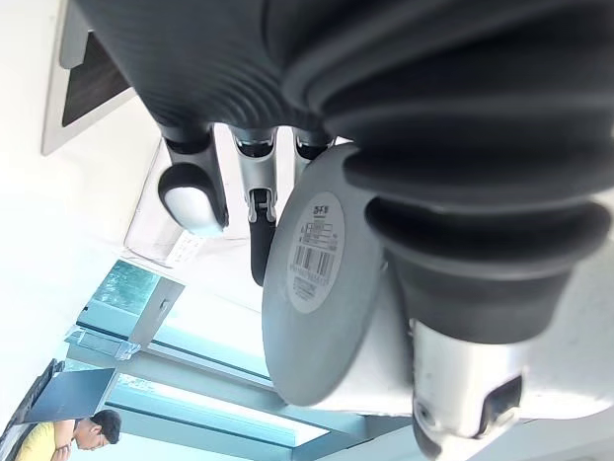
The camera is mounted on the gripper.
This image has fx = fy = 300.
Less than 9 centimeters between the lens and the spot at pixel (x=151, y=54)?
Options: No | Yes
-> Yes
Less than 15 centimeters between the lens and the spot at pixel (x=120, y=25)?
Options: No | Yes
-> Yes
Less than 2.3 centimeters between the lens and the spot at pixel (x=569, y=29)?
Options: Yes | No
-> No
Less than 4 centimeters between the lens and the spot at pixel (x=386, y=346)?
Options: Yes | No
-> No
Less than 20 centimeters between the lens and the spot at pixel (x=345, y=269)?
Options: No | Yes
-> Yes
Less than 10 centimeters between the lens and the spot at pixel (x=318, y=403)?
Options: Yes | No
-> Yes
